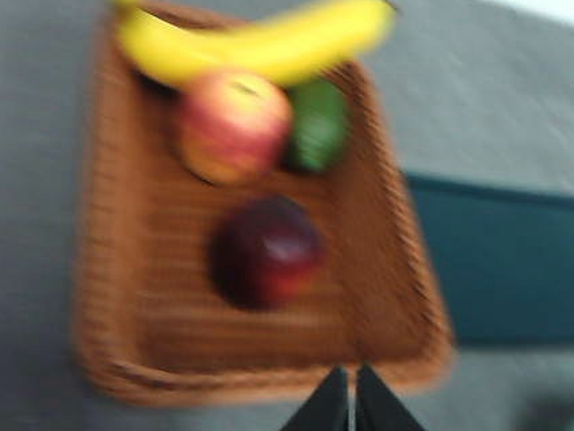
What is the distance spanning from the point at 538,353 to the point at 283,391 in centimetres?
24.4

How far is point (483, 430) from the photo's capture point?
0.387m

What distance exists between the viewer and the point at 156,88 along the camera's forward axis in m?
0.451

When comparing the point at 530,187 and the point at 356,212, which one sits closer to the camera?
the point at 356,212

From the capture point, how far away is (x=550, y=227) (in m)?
0.539

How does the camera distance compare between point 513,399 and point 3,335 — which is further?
point 513,399

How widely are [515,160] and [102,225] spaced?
423mm

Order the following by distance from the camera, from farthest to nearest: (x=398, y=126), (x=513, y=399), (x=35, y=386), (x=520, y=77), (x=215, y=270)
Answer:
(x=520, y=77) > (x=398, y=126) > (x=513, y=399) > (x=215, y=270) > (x=35, y=386)

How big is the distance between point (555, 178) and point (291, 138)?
316 mm

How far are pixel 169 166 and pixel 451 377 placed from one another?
23.6 centimetres

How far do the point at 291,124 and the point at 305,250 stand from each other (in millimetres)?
116

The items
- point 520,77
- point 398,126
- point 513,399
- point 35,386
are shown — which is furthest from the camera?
point 520,77

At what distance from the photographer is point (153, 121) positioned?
437 mm

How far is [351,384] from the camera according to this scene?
299mm

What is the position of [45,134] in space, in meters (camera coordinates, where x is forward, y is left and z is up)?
(0.417, 0.153, 0.051)

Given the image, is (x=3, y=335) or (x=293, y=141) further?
(x=293, y=141)

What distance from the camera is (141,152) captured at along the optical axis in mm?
414

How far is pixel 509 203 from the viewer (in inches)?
21.18

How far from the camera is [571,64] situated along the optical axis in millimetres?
773

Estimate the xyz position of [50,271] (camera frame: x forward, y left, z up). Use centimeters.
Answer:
(35.8, 13.0, -3.2)

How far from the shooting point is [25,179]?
0.391 meters

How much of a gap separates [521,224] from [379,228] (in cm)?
19.5

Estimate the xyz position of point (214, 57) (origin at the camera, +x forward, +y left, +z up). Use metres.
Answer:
(0.415, 0.047, 0.103)
